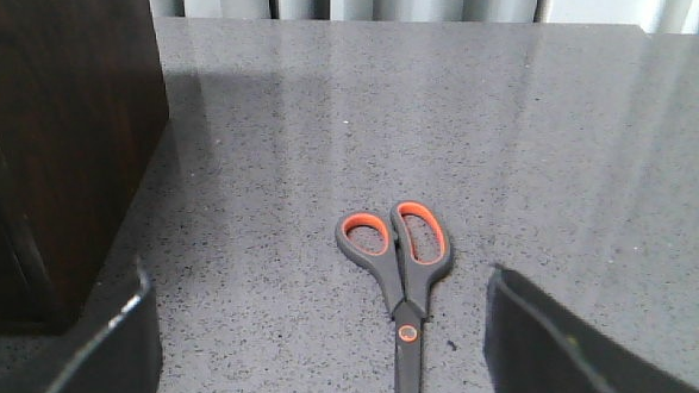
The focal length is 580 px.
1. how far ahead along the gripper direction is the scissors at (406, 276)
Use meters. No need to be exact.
About 0.22 m
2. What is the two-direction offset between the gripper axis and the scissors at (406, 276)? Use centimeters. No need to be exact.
6 cm to the right, 13 cm down
